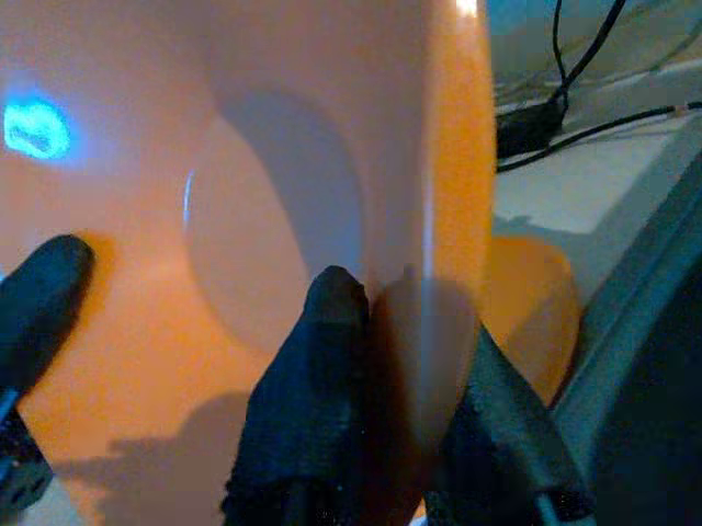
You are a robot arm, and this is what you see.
The surface at (348, 209) is how far from the camera?
(A) 0.12 meters
(B) 0.07 meters
(C) 0.04 meters
A
What's the range from the camera to the surface at (538, 150)?
(A) 0.23 meters
(B) 0.91 meters
(C) 1.81 meters
(D) 0.46 meters
D
Say the depth of the surface at (6, 467).
(A) 1.17 meters
(B) 0.29 meters
(C) 0.15 meters
(D) 0.59 meters
C
the depth at the surface at (57, 349)?
(A) 0.32 meters
(B) 0.17 meters
(C) 1.18 meters
(D) 0.61 meters
B
Does the gap between the lens and the surface at (105, 265) exceed 0.13 meters?
(A) Yes
(B) No
A
Assess if the surface at (509, 118) is at a larger distance from the camera than the surface at (609, 340).
(A) Yes
(B) No
A
Tell me how far it is between the surface at (6, 467) and the surface at (348, 209).
(A) 0.04 meters
(B) 0.15 meters
(C) 0.07 meters
(D) 0.29 meters
B
